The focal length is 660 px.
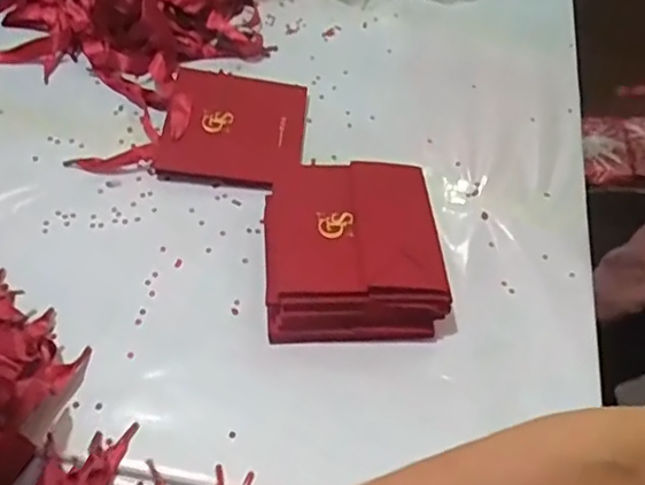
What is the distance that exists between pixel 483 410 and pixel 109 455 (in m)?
0.287

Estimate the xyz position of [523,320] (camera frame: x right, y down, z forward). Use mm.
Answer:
(177, 68, 581)

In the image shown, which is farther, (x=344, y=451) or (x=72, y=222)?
(x=72, y=222)

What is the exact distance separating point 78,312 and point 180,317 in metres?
0.084

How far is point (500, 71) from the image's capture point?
2.567 feet

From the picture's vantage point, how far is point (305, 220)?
0.577 metres

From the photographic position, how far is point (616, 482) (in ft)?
1.093

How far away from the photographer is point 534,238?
64.4cm

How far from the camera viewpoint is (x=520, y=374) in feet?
1.790

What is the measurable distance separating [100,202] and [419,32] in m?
0.436

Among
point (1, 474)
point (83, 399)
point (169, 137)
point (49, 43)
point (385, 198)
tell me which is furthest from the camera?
point (49, 43)

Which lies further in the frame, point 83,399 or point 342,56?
point 342,56

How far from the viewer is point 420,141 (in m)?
0.701

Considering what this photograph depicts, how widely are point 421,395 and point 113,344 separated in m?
0.252

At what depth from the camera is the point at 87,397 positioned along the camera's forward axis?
51.0 centimetres

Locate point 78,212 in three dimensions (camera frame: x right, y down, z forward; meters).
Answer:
(-0.228, -0.028, 0.619)

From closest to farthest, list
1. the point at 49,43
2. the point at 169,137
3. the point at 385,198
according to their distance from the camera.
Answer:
the point at 385,198 → the point at 169,137 → the point at 49,43

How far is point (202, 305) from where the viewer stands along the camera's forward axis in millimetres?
567

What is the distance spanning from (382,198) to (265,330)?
0.156m

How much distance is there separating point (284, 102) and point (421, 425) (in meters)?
0.374

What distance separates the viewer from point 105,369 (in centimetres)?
52.4

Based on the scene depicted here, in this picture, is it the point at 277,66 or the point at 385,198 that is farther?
the point at 277,66

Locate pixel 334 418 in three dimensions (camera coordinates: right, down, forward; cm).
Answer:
(0.9, 13.7, 51.3)
